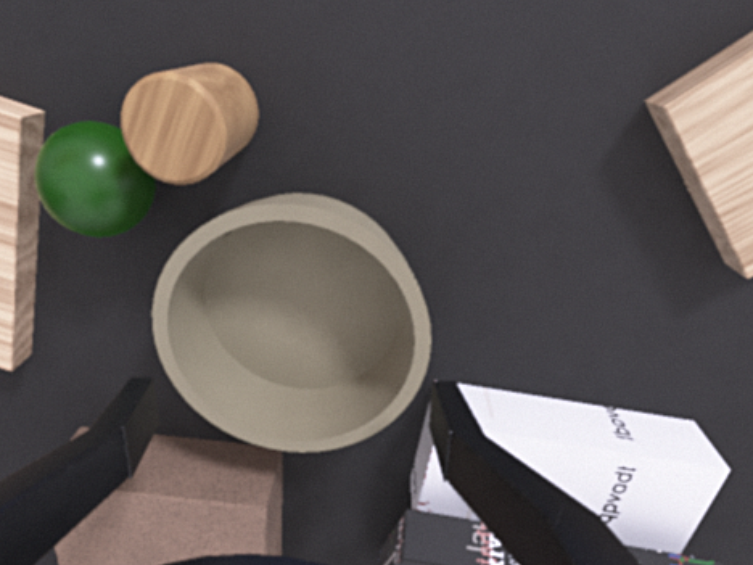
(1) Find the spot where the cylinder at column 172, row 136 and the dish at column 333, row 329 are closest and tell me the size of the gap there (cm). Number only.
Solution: 1.2
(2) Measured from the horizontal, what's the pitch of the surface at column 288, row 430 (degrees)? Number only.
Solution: 83
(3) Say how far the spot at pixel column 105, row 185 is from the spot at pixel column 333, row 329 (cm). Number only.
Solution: 8.7
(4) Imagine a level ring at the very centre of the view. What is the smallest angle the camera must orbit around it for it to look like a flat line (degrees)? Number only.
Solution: 67
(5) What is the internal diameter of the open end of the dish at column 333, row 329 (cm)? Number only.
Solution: 7.7
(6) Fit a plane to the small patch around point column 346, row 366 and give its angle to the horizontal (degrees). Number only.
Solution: 0
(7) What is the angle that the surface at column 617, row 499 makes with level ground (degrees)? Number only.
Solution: 0
